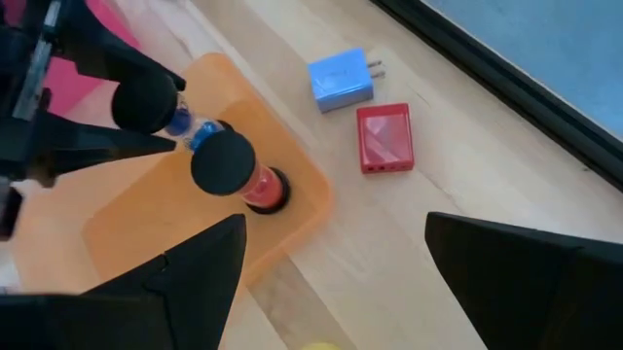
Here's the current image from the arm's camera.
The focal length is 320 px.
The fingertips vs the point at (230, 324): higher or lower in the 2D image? Higher.
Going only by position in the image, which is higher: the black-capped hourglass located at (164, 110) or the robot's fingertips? The black-capped hourglass located at (164, 110).
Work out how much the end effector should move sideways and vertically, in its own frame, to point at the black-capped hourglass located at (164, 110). 103 mm to the left, then 23 mm up.
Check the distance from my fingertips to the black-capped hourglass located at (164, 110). 149 mm.
